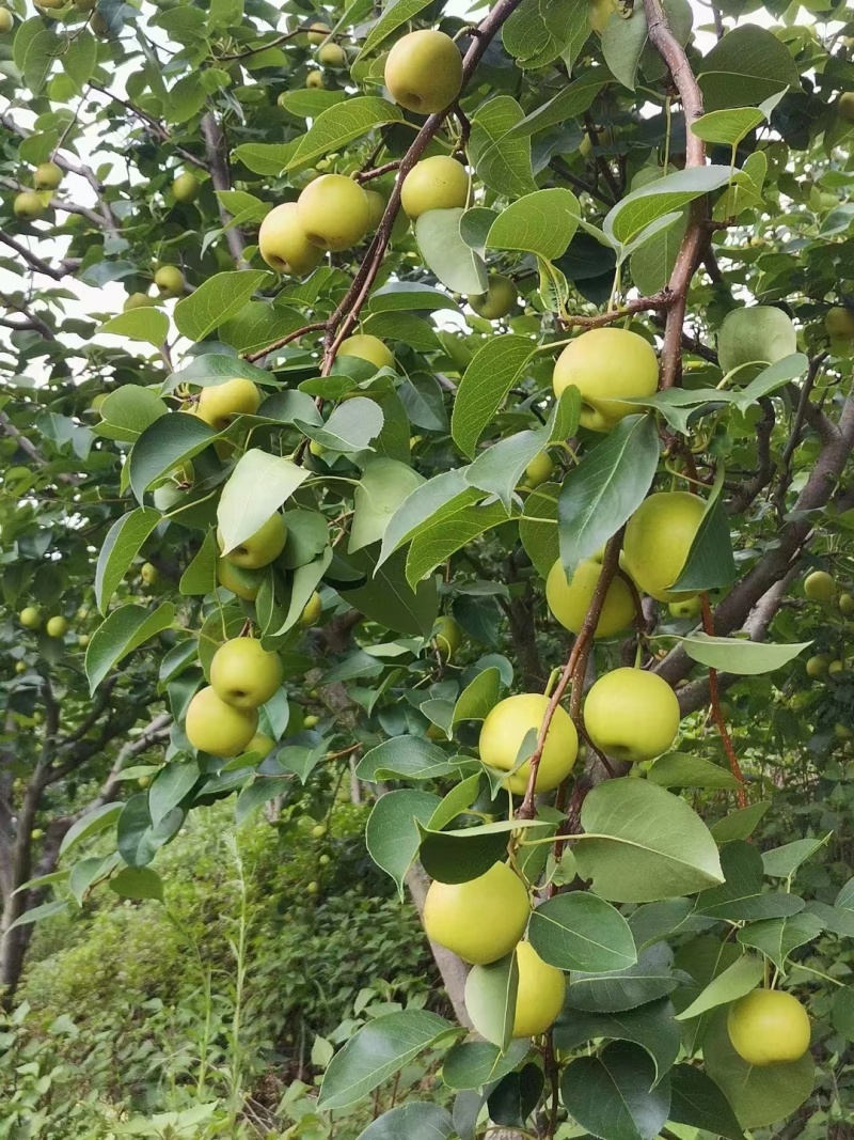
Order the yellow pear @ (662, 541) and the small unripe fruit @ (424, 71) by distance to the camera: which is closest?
The yellow pear
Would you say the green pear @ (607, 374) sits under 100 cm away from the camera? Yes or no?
Yes
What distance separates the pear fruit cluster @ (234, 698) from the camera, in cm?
109.0 cm
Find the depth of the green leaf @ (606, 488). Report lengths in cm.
83.1 cm
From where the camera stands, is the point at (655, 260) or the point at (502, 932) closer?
The point at (502, 932)
